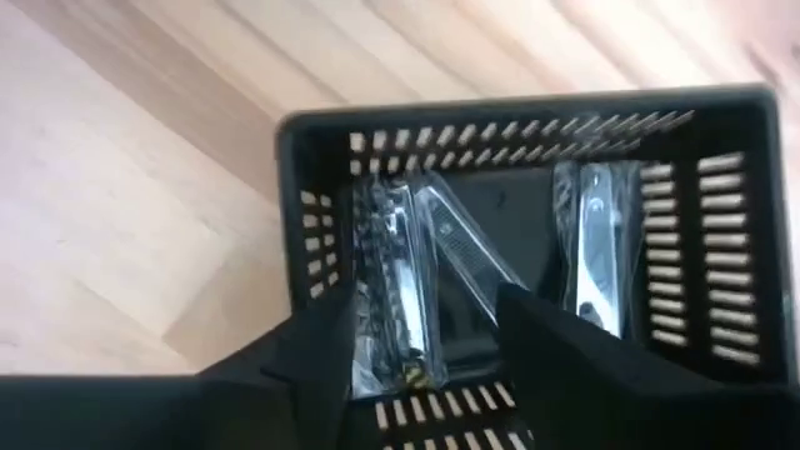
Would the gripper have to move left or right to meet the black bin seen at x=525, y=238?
right
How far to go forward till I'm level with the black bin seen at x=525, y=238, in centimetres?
6.0cm
